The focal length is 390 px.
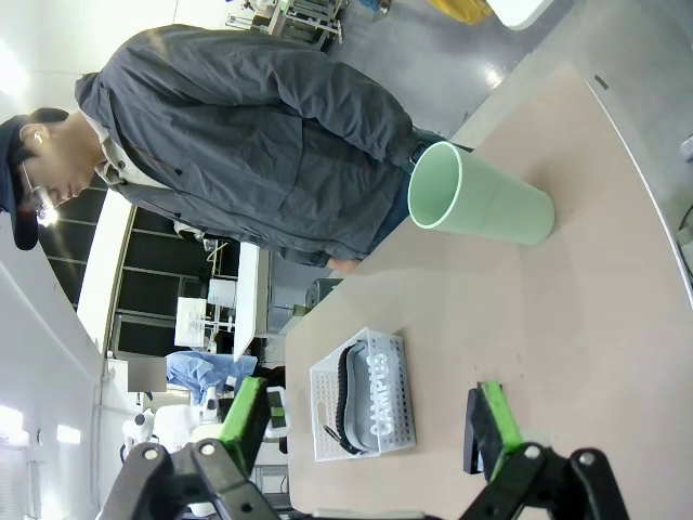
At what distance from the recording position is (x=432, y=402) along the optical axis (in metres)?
0.570

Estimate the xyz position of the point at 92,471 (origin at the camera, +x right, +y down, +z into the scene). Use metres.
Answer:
(-3.568, 2.834, 4.134)

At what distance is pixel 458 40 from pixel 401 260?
193.2 centimetres

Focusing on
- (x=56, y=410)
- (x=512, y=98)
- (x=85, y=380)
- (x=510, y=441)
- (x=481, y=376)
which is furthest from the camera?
(x=85, y=380)

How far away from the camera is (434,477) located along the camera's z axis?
533mm

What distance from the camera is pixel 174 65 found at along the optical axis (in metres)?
0.523

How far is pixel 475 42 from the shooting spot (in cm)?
183.4

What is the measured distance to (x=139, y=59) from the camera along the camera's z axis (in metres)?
0.509

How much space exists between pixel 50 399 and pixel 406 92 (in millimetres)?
4163

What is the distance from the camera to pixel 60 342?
10.667ft

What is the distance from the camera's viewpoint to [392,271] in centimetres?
74.2

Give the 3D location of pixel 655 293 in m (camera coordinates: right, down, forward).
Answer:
(0.290, 0.022, 0.285)

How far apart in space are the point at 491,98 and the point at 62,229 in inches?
260.52

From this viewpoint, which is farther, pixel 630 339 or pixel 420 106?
pixel 420 106

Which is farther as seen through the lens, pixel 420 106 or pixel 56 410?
pixel 56 410

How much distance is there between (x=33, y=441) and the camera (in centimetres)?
232.5

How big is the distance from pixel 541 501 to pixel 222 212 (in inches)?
29.40

